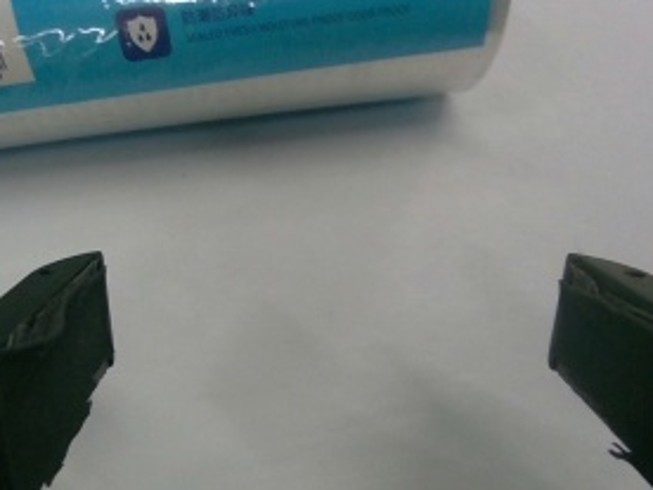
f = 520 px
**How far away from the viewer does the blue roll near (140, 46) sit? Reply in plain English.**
The distance from the camera to the blue roll near (140, 46) is 122 mm.

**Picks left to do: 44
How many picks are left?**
44 picks

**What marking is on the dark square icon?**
It has a white shield with dark drop shapes inside.

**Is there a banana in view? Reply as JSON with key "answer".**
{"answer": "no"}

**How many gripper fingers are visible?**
Two gripper fingers are visible.

